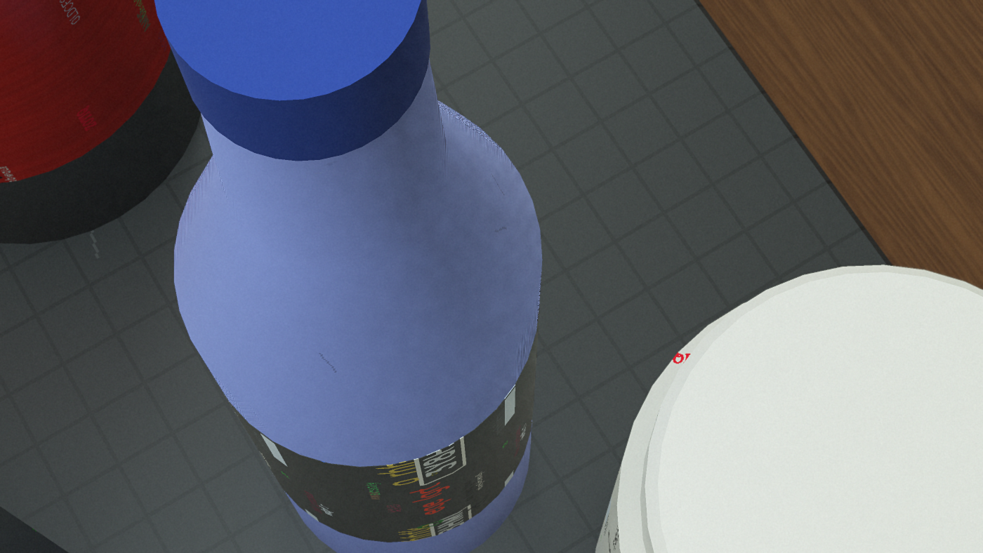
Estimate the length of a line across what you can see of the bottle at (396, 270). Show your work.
Real size: about 5.9 cm
Opposite edges: (175, 286), (541, 260)
Size in pixels = sqrt((541 - 175)^2 + (286 - 260)^2) = 367 px
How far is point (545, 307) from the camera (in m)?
0.417
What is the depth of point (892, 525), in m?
0.281
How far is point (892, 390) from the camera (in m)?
0.289
